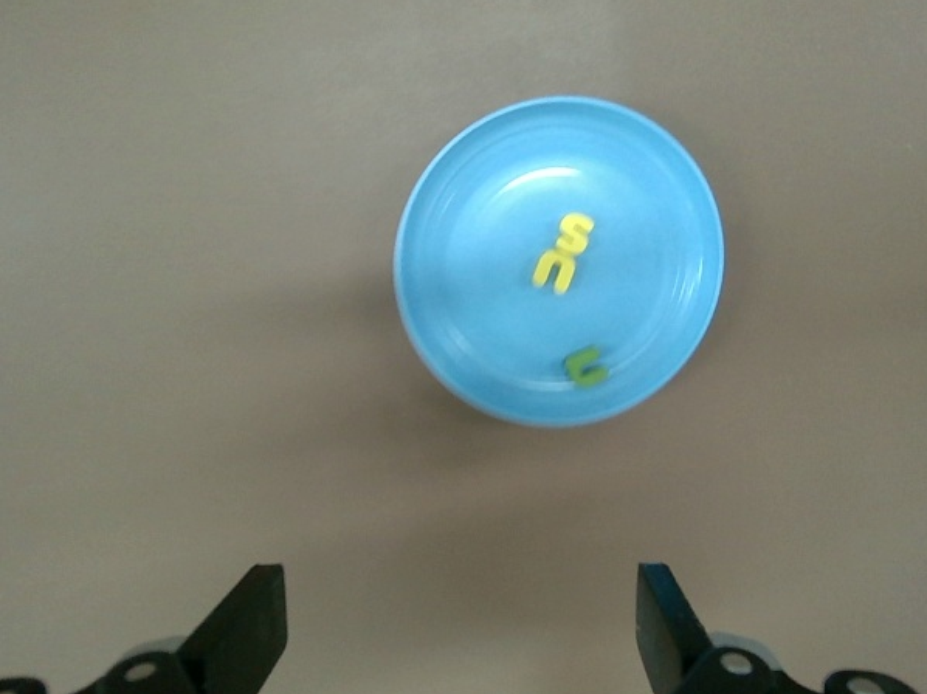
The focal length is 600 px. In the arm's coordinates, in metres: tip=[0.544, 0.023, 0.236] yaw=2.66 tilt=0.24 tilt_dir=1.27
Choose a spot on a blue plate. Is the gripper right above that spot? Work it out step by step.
Blue plate: pixel (465, 236)
Spot straight below the gripper: (467, 336)
Offset right in the image ≈ 0.001 m
Offset up in the image ≈ 0.061 m
Image right, in the arm's axes = (cos(yaw), sin(yaw)) = (cos(2.66), sin(2.66)) = (-0.886, 0.463)
Image up, in the arm's axes = (-sin(yaw), cos(yaw)) = (-0.463, -0.886)
Move = offset right × image right + offset up × image up = 0.001 × (-0.886, 0.463) + 0.061 × (-0.463, -0.886) = (-0.029, -0.054) m
Target = tip + move = (0.544, 0.023) + (-0.029, -0.054) = (0.515, -0.031) m
Length of the move = √((-0.029)² + (-0.054)²) = 0.061 m
Lined up (within 0.02 m)? 0.061 ≥ 0.02, so no
